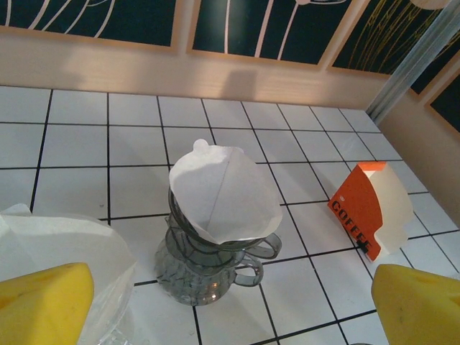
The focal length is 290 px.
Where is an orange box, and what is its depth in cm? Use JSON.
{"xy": [371, 204], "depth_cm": 44.1}
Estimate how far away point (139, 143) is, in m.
0.517
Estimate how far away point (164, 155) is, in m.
0.516
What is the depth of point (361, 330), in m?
0.404
